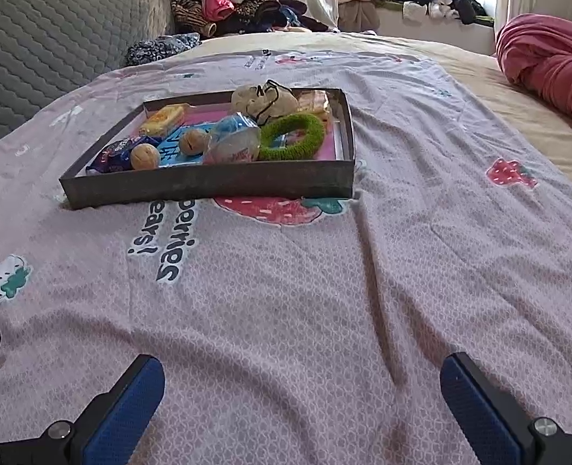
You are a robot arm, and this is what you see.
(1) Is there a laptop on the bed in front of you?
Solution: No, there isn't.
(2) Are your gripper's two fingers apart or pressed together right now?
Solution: Your two fingers are wide apart.
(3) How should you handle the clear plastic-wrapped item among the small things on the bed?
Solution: Gently, with a light grip.
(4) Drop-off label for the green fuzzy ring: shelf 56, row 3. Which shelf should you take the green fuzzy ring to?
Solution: You should take it to shelf 56.
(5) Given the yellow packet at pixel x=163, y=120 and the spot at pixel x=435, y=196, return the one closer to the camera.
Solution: The spot at pixel x=435, y=196
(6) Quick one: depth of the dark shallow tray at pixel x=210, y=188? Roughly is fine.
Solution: 29 centimetres
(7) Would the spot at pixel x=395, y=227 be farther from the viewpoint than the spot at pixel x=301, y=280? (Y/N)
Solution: Y
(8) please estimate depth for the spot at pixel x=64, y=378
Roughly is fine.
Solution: 14 centimetres
